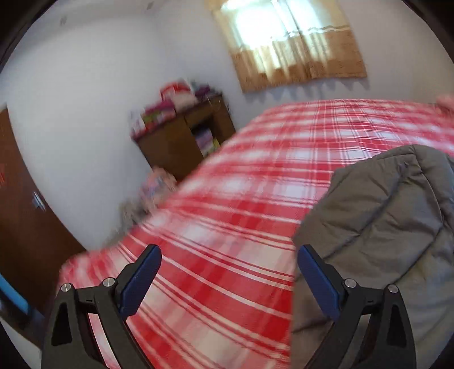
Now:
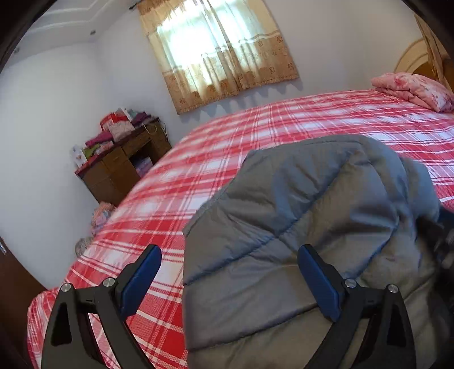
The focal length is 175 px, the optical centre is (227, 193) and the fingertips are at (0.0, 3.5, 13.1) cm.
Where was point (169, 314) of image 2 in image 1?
[273, 300]
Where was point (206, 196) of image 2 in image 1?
[301, 186]
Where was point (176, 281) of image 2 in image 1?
[276, 266]
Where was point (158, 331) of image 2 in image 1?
[257, 316]
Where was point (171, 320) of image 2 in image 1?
[275, 306]
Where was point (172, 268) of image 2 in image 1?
[271, 252]
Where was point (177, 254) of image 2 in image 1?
[277, 239]
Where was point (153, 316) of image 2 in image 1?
[250, 300]
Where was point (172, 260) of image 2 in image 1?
[272, 245]
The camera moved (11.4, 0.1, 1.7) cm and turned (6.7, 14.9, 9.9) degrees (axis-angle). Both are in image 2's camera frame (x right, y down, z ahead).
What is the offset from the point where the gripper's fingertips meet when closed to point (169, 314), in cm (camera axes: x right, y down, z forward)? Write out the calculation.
In image 1: (273, 300)
Lens distortion: too large to triangulate
Depth ≈ 18.2 cm
Right of the camera ≈ -7.7 cm
Down from the camera ≈ 16.2 cm
Offset = (right, down, depth) - fingertips = (-7.7, 16.2, 18.2) - (0.0, 3.5, 13.1) = (-7.7, 12.7, 5.1) cm
Would closing now pinch that exact spot? no
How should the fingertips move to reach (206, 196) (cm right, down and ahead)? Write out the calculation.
In image 1: (301, 186)
Lens distortion: too large to triangulate
Depth ≈ 38.0 cm
Right of the camera = (x - centre x) · depth / focal length = (206 - 227) · 38.0 / 175 = -4.6 cm
Down from the camera = (y - centre y) · depth / focal length = (196 - 193) · 38.0 / 175 = 0.7 cm
Offset = (right, down, depth) - fingertips = (-4.6, 0.7, 38.0) - (0.0, 3.5, 13.1) = (-4.6, -2.8, 24.9) cm
Would closing now pinch that exact spot? no
